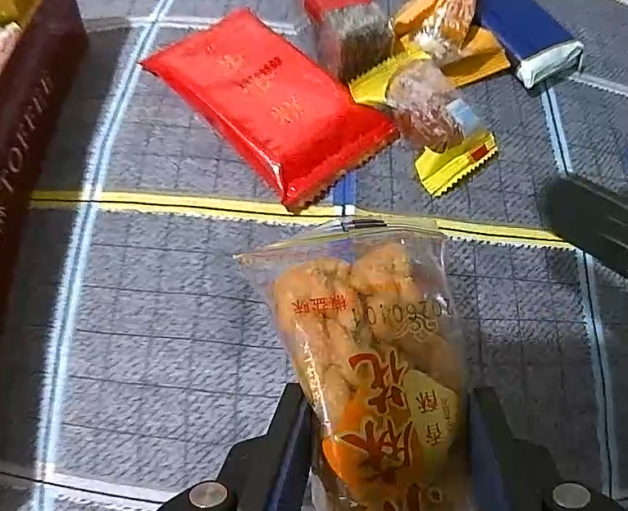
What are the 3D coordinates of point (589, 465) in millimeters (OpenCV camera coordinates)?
(100, 78, 155)

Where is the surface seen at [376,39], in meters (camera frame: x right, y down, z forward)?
(0.024, -0.091, 0.198)

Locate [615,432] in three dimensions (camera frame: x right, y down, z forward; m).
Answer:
(0.114, 0.069, 0.160)

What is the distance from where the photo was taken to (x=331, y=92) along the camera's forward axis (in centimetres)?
20.3

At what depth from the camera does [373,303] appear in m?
0.115

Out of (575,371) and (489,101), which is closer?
(575,371)

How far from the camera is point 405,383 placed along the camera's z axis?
4.14 inches

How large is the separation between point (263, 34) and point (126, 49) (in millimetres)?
73

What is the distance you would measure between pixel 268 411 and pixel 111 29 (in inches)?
8.24

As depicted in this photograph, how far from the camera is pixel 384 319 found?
112mm

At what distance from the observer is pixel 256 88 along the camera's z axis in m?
0.204

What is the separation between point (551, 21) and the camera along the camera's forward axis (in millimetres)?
239

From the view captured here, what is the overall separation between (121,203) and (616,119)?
0.812ft

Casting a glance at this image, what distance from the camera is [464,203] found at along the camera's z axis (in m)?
0.200

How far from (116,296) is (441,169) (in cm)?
13.5

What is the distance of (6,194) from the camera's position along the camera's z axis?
170 millimetres

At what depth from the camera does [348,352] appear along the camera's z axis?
10.9cm

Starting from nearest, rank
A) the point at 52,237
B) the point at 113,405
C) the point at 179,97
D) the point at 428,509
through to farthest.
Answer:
1. the point at 428,509
2. the point at 113,405
3. the point at 52,237
4. the point at 179,97

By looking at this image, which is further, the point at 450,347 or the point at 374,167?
the point at 374,167

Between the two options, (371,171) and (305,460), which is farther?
(371,171)

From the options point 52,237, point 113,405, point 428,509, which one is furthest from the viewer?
point 52,237

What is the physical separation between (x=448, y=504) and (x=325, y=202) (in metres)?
0.125

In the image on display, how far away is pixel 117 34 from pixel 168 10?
0.100 ft
